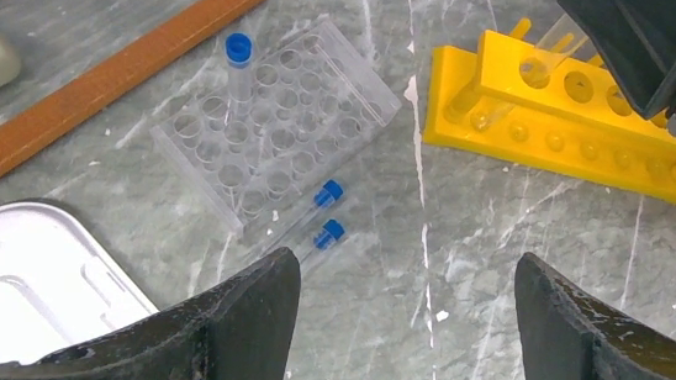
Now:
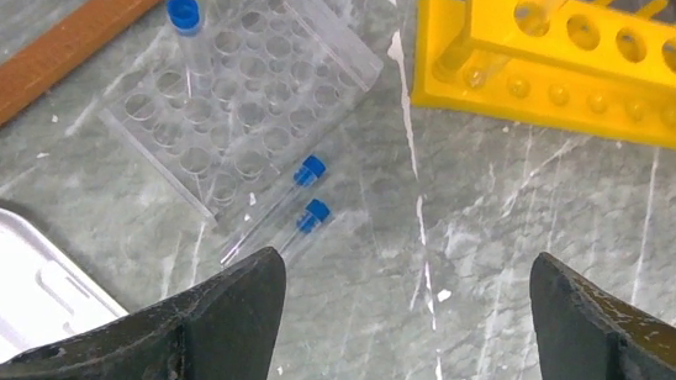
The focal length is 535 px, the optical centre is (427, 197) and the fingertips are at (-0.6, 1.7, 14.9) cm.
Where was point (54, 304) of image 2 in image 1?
[95, 295]
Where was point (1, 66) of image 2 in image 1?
[69, 83]
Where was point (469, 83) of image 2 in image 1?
[475, 125]
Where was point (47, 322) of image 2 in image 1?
[86, 313]
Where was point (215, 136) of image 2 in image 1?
[248, 156]
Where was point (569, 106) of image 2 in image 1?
[564, 152]
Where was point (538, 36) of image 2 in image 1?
[539, 88]
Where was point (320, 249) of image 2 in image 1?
[333, 265]
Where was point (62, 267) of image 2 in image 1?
[103, 263]
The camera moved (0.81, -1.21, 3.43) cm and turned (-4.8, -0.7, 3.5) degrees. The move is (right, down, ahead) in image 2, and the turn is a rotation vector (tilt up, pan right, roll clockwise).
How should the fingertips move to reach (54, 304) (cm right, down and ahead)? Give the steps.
In image 1: (95, 295)
Lens distortion: small
With the camera's turn undone = (95, 295) rotated by (4.8, 0.7, -3.5) degrees = (113, 268)
Disparity in x = 113 - 54 = 59 px
Pixels from centre = 113 - 427 = -314 px
Depth = (focal length * move right - pixels from centre * move ahead) / disparity = (535 * 0.81 - (-314) * 3.43) / 59 = (433.35 - (-1077.02)) / 59 = 1510.37 / 59 = 25.6 cm
Right of the camera: about -18.1 cm
Down from the camera: about 5.2 cm
From the fingertips = (right, down, depth) - fingertips = (-18.1, 5.2, 25.6) - (-0.6, 1.7, 14.9) = (-17.5, 3.5, 10.7) cm
Between the fingers? no
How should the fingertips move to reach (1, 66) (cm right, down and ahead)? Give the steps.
In image 1: (69, 83)
Lens distortion: small
With the camera's turn undone = (69, 83) rotated by (4.8, 0.7, -3.5) degrees = (64, 59)
Disparity in x = 64 - 1 = 63 px
Pixels from centre = 64 - 427 = -363 px
Depth = (focal length * move right - pixels from centre * move ahead) / disparity = (535 * 0.81 - (-363) * 3.43) / 63 = (433.35 - (-1245.09)) / 63 = 1678.44 / 63 = 26.6 cm
Right of the camera: about -21.5 cm
Down from the camera: about -6.7 cm
From the fingertips = (right, down, depth) - fingertips = (-21.5, -6.7, 26.6) - (-0.6, 1.7, 14.9) = (-20.9, -8.4, 11.7) cm
Between the fingers? no
